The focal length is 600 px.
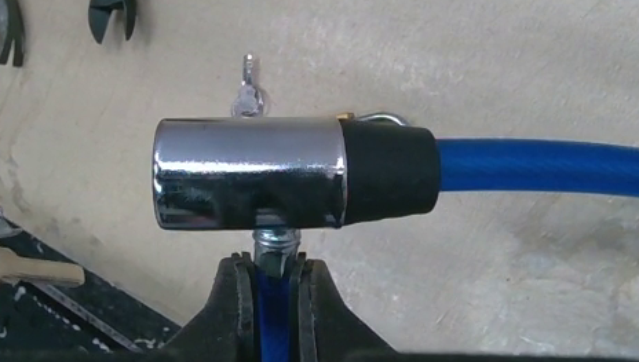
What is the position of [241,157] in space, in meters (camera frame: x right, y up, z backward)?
(-0.016, 0.005, -0.121)

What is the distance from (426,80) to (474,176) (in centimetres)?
13.1

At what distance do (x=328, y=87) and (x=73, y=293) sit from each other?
0.673 ft

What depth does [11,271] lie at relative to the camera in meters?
0.144

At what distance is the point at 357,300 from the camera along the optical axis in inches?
10.74

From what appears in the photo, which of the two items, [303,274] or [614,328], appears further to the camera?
[614,328]

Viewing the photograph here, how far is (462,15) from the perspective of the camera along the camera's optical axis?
0.246 m

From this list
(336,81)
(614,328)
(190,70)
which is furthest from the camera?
(190,70)

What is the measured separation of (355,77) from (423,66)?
0.031 metres

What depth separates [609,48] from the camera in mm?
224

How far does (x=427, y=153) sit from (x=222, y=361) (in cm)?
6.6

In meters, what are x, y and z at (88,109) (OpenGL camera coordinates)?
(-0.135, 0.042, -0.342)

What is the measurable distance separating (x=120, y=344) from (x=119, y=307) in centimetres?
2.2

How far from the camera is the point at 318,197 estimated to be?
12.3cm

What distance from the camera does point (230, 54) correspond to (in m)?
0.297

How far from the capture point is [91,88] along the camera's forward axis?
0.340 m

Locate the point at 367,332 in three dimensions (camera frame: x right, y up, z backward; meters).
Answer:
(0.007, -0.023, -0.093)

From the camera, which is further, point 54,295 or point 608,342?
point 54,295

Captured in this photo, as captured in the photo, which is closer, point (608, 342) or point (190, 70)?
point (608, 342)

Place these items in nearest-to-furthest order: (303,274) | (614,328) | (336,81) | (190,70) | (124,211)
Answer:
(303,274) → (614,328) → (336,81) → (190,70) → (124,211)

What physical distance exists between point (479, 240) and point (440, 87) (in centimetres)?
6.5

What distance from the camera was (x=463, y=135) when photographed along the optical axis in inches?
9.78

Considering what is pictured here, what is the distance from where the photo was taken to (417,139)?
0.420 feet
